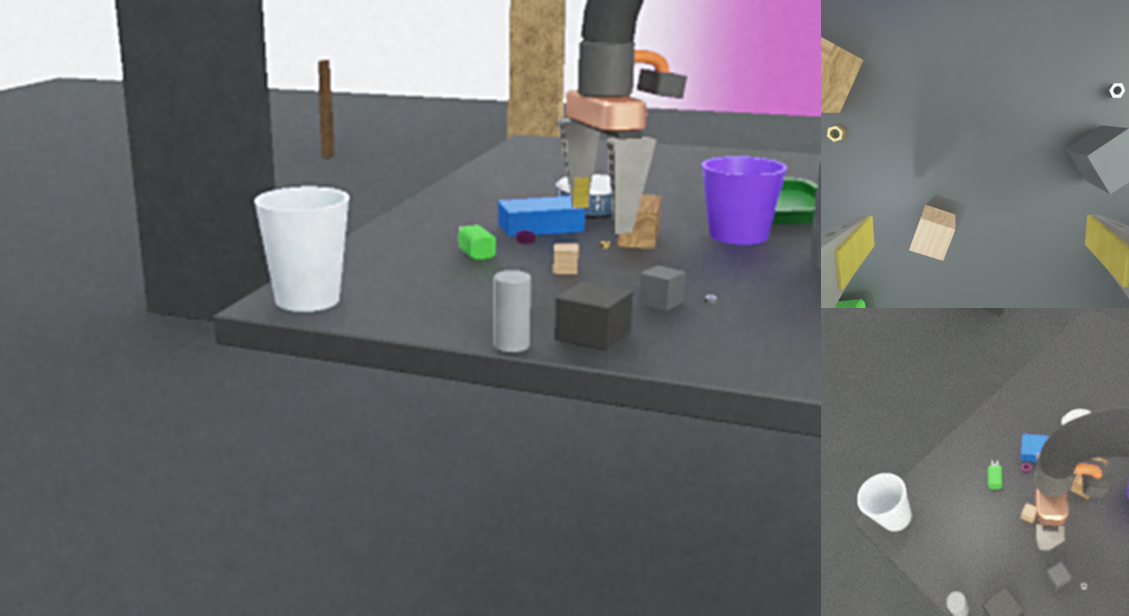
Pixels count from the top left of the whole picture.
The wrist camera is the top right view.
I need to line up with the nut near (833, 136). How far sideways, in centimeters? left 10.0 cm
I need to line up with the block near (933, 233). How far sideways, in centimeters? left 2.9 cm
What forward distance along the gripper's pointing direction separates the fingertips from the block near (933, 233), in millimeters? 35 mm
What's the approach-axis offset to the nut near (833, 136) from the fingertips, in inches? 2.1 in
